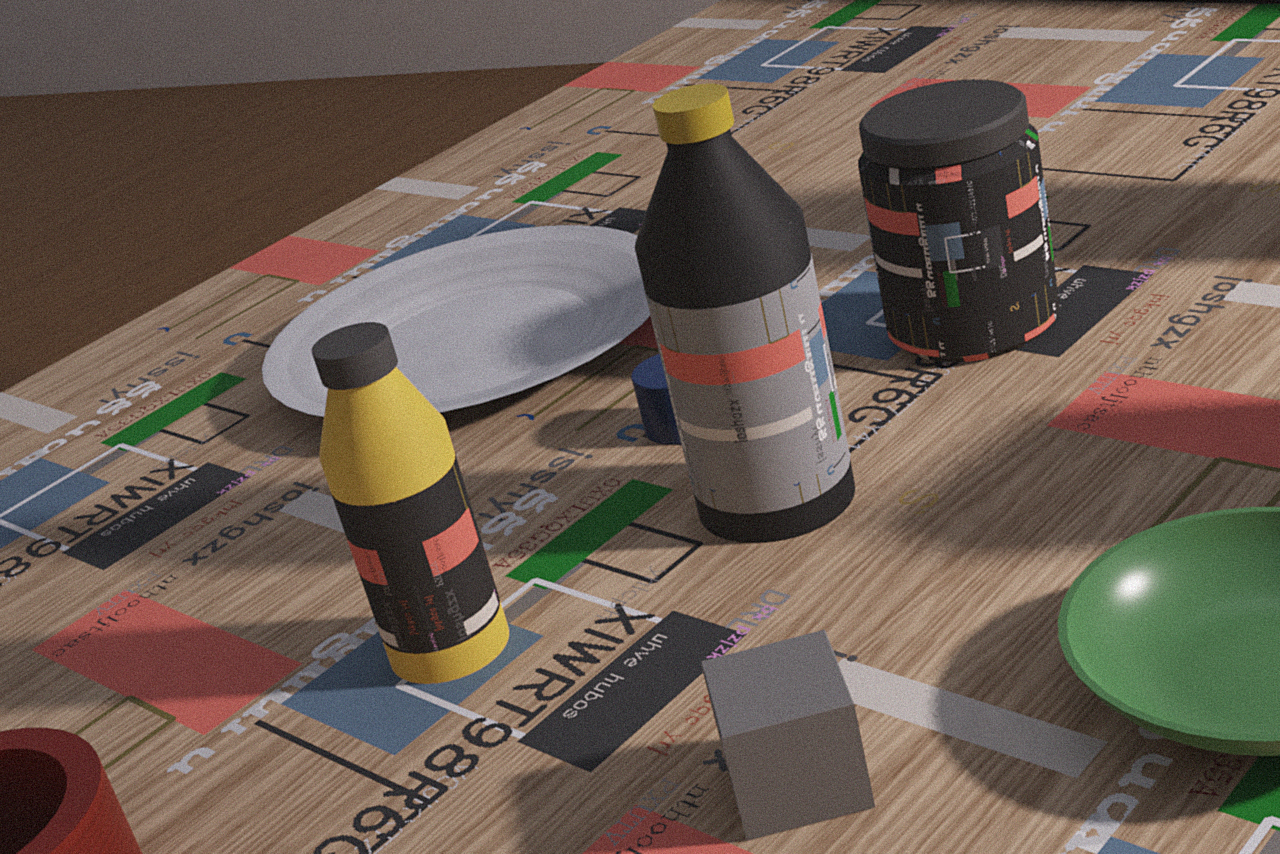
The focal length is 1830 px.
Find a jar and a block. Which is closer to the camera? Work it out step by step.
Jar: pixel (958, 220), depth ≈ 82.8 cm
Block: pixel (788, 734), depth ≈ 59.0 cm
Compare the depths: 59.0 < 82.8
Answer: block
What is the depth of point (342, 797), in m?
0.678
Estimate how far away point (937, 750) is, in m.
0.627
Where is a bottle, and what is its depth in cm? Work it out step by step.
Position in the image: (740, 331)
Edge pixels: (687, 87), (787, 539)
Apparent span = sqrt((787 - 687)^2 + (539 - 87)^2) = 463 px
Actual span ≈ 19.2 cm
Distance from the camera = focal length * actual span / apparent span = 1830 * 19.2 / 463 = 75.9 cm
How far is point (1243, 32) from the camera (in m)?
1.180
